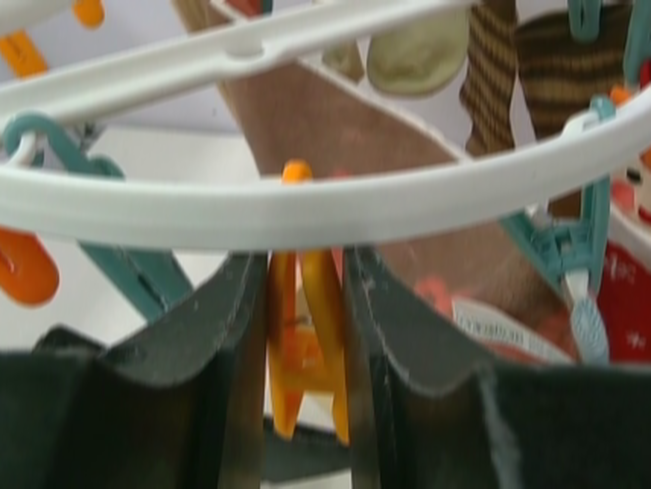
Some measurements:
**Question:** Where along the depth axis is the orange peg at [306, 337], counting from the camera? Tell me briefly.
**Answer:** From the viewpoint of this photo, the orange peg at [306, 337] is 5.3 in away.

